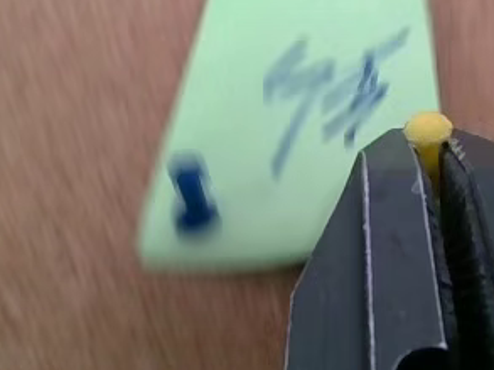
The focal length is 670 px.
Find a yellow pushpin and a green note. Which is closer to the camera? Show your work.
Yellow pushpin: pixel (429, 130), depth ≈ 9.5 cm
Green note: pixel (307, 63), depth ≈ 14.4 cm
Compare the depths: 9.5 < 14.4
Closer: yellow pushpin
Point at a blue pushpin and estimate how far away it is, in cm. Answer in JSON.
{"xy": [196, 215], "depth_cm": 11.6}
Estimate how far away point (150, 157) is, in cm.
12.9
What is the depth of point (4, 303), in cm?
10.9
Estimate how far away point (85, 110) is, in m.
0.14
